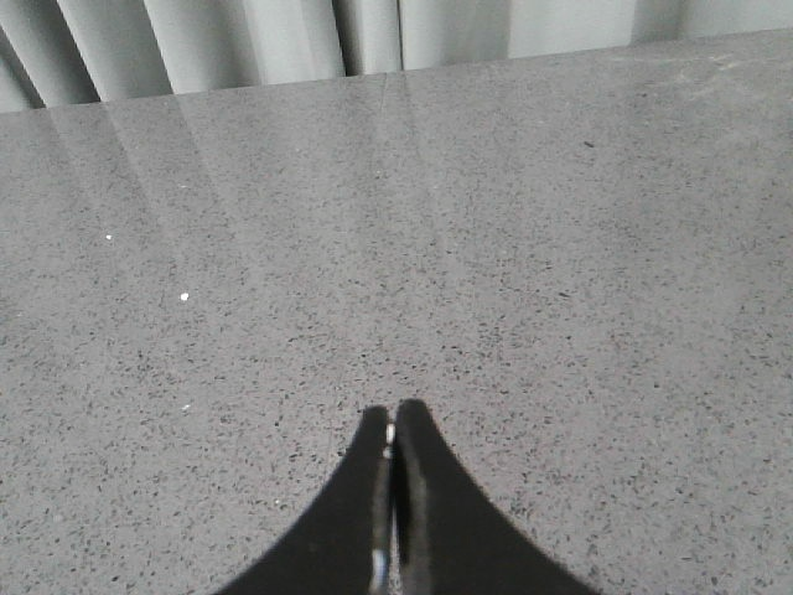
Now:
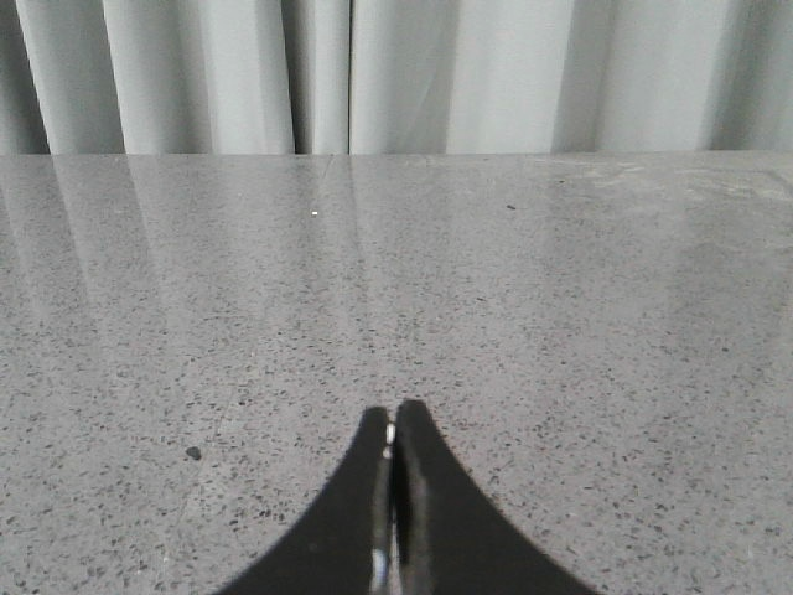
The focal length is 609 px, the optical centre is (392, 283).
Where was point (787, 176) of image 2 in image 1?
out of view
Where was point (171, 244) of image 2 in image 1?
[242, 232]
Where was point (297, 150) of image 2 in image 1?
[348, 73]
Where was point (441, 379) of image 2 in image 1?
[530, 414]
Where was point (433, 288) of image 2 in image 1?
[511, 280]
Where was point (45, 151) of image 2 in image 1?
[95, 99]
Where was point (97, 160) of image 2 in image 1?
[148, 108]
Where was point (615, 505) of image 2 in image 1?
[712, 578]
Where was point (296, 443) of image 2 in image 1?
hidden
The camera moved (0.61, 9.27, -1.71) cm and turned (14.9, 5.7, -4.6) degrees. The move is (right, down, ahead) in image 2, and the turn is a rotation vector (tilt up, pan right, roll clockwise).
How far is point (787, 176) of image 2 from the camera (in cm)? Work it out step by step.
In image 1: out of view, so can't triangulate
Depth by eye ≈ 57.5 cm
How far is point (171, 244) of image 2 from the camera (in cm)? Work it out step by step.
In image 1: (242, 232)
Lens distortion: small
Corrected for the turn = (242, 232) rotated by (-14.9, -5.7, 4.6) degrees = (172, 377)
Shift in y = 377 - 244 = 133 px
Pixels from centre = 377 - 283 = 94 px
Depth = (focal length · move down - pixels from centre · move ahead) / shift = (609 · 9.27 - 94 · (-1.71)) / 133 = (5645.43 - (-160.74)) / 133 = 5806.17 / 133 = 43.7 cm
